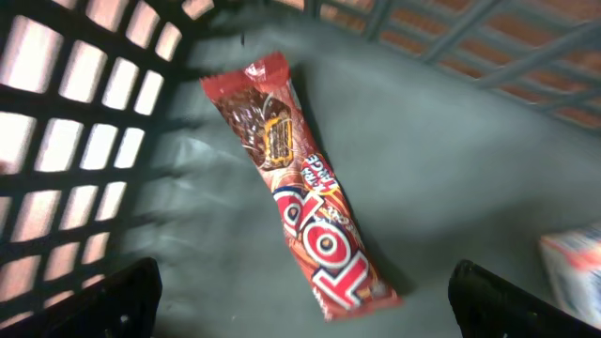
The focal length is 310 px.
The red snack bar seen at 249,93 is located 11.2 cm from the end effector's fingertips.
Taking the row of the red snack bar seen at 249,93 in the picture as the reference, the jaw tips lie below it.
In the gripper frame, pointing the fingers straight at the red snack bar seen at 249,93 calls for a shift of 2.9 cm to the left and 3.5 cm up.
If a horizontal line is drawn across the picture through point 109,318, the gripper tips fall above it.
